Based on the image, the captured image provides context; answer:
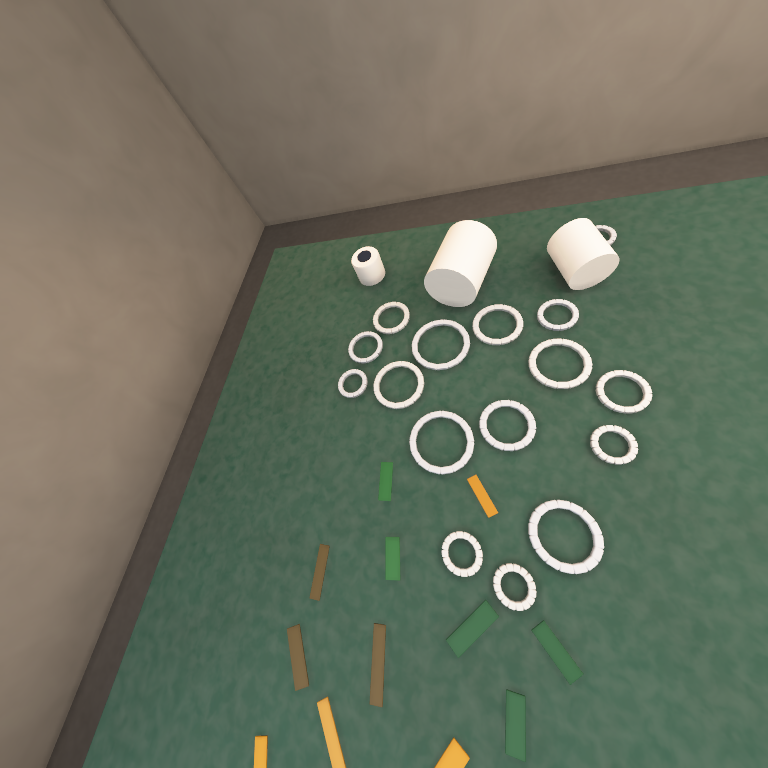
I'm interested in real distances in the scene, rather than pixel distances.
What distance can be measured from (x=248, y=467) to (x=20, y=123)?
2.29 metres

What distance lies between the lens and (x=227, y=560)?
1.21 metres

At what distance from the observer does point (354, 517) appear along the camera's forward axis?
1142 millimetres

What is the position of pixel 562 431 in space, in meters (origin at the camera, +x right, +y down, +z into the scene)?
(0.638, 0.170, 1.067)

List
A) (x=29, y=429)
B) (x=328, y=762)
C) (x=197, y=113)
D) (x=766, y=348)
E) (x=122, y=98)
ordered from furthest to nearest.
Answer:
(x=197, y=113), (x=122, y=98), (x=29, y=429), (x=766, y=348), (x=328, y=762)

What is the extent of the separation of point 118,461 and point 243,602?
5.535 feet

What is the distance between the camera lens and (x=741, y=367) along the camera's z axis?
3.275 ft

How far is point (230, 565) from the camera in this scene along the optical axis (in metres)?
1.20

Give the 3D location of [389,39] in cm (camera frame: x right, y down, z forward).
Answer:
(3.6, -228.5, 198.0)

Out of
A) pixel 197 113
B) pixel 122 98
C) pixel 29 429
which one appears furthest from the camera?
pixel 197 113

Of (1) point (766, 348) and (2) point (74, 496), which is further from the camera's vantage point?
(2) point (74, 496)

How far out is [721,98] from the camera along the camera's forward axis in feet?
6.64

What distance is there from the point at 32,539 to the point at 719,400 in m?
3.30

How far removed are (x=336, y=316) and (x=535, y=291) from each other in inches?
38.02

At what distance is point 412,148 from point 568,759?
347.3 centimetres

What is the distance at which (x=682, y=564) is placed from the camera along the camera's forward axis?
84.4cm

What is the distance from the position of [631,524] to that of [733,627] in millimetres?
285

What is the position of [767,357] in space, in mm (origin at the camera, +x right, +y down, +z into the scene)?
(1272, -88, 990)

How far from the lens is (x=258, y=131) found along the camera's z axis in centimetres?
259.1

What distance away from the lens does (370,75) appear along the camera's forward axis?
7.078ft

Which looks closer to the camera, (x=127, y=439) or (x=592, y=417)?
(x=592, y=417)

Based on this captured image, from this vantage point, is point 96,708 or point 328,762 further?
point 96,708

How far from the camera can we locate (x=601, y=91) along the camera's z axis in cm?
207.2
